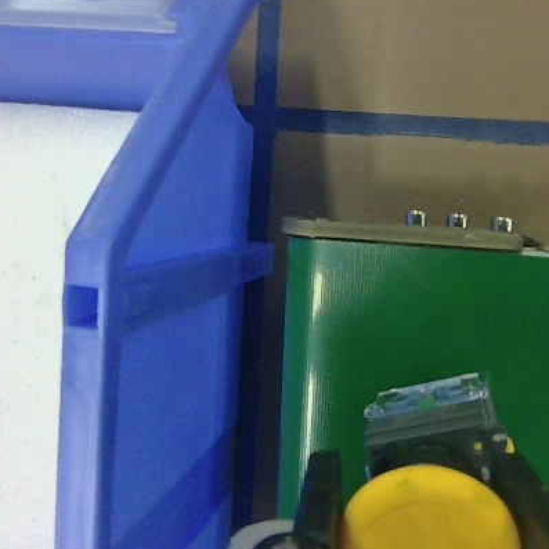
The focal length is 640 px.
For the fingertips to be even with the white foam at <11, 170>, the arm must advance 12.2 cm.
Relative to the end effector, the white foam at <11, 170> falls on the left.
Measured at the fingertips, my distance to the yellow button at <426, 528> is 2.7 cm.
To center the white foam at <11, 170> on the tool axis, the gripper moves 16.5 cm to the left and 8.3 cm up.
